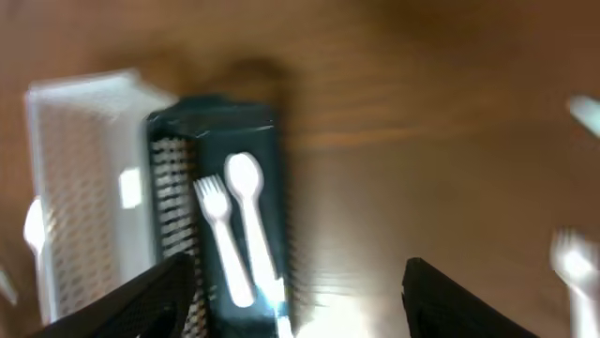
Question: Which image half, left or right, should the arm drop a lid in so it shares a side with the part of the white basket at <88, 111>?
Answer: left

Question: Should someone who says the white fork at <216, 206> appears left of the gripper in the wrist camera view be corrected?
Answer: no

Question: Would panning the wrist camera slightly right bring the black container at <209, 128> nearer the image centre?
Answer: no

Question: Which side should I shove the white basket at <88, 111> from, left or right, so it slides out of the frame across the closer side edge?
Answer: right

